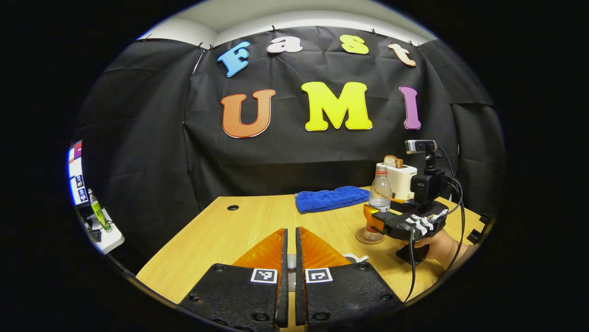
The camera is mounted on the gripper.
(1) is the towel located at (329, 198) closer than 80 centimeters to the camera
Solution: Yes.
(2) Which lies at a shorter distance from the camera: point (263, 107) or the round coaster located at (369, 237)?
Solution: The round coaster located at (369, 237).
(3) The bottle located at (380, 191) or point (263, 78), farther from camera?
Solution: Point (263, 78).
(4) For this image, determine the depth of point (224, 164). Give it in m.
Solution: Around 0.69 meters.
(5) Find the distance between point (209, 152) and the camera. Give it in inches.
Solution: Around 27 inches.
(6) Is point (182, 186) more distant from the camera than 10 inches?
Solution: Yes.
